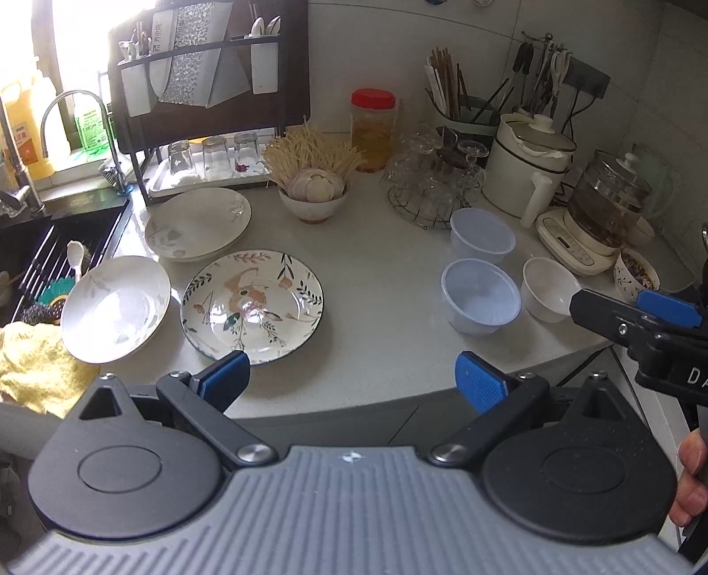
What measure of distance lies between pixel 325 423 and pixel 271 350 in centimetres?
10.7

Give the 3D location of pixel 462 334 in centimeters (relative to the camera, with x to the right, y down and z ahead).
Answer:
(14.7, 7.6, 43.3)

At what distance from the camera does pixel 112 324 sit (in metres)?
0.376

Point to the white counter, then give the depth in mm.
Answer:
(376, 274), 493 mm

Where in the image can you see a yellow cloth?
[36, 367]

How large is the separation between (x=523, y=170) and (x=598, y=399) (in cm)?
60.5

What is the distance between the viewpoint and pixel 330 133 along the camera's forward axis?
0.719 meters

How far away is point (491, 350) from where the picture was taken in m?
0.417

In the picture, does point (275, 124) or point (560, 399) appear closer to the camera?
point (560, 399)

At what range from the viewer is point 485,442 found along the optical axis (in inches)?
2.48

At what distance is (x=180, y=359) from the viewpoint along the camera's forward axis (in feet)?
1.184

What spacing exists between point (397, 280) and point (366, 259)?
0.059 metres

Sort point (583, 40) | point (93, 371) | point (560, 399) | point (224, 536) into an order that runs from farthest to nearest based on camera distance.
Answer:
1. point (583, 40)
2. point (93, 371)
3. point (560, 399)
4. point (224, 536)

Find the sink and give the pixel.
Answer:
(58, 248)

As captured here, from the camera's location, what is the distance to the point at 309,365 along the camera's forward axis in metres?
0.383

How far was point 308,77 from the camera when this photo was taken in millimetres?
564

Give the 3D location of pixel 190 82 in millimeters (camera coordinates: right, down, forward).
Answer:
(-270, -325, 431)

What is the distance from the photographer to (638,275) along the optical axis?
53.1 centimetres

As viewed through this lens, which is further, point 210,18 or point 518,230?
point 518,230

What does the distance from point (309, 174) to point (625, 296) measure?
0.646 meters
